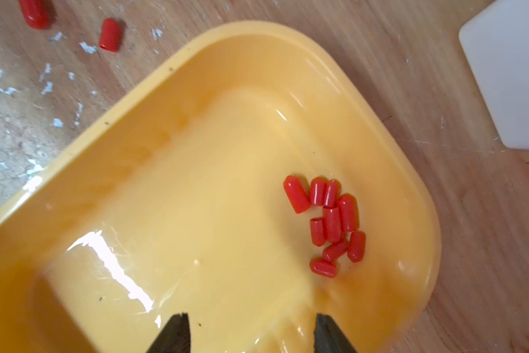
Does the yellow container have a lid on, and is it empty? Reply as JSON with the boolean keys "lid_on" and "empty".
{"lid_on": false, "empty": false}

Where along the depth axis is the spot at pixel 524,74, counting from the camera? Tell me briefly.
16.8 cm, roughly.

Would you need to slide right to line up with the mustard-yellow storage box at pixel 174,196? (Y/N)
N

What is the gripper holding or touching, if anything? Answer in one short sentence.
The gripper doesn't appear to be holding anything.

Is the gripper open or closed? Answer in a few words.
It is open.

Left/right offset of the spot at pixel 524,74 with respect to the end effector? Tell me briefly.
Probably 16.9 cm to the right.

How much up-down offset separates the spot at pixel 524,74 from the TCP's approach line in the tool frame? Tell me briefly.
7.0 cm up.

